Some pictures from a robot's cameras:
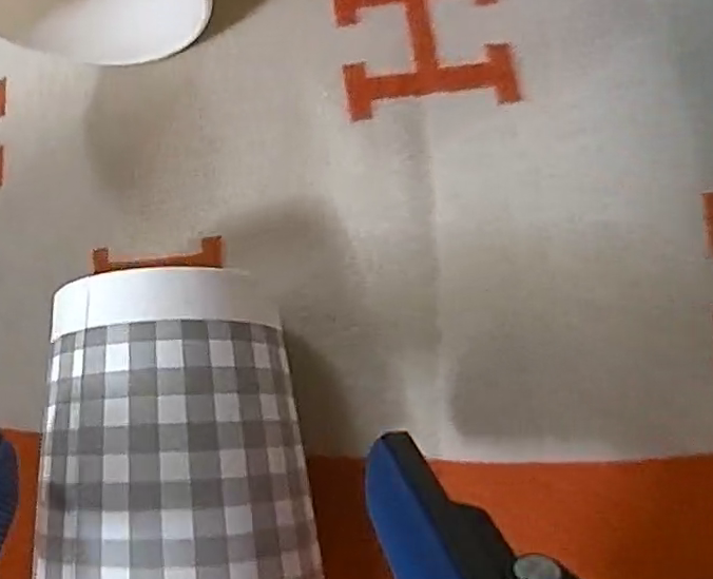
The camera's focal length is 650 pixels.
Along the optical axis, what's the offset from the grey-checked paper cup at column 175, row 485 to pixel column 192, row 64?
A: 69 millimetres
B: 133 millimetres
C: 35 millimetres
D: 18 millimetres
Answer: A
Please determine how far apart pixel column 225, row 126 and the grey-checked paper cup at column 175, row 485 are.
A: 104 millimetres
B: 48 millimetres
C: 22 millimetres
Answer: A
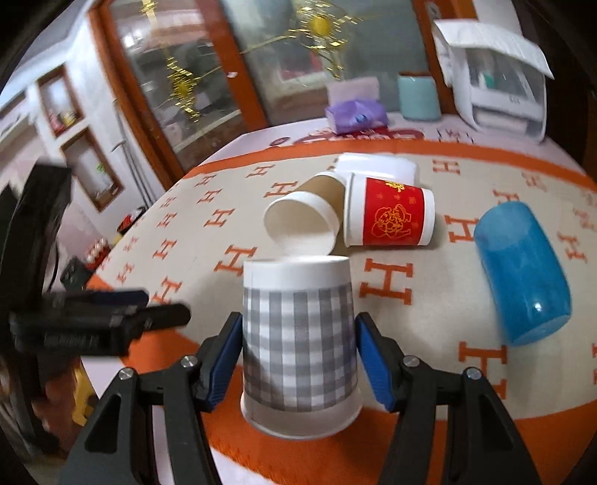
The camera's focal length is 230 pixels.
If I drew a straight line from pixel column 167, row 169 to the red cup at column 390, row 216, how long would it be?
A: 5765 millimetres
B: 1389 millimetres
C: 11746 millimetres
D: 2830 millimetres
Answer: B
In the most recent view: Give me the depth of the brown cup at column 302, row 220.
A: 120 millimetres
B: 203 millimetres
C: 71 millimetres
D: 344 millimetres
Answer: B
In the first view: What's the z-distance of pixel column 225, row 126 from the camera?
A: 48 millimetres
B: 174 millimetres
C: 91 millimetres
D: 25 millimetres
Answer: B
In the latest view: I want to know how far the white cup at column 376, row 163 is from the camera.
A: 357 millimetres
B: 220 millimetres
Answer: B
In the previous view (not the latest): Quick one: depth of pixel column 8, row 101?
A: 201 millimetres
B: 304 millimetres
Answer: A
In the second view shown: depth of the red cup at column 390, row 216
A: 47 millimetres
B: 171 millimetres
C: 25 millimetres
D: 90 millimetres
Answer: B
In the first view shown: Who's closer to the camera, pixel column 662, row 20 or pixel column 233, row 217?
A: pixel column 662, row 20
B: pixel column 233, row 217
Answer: A
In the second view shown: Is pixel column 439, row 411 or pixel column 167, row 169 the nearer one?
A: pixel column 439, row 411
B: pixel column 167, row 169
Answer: A
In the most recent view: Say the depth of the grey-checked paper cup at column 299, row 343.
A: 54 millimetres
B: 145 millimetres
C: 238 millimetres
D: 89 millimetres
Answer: D
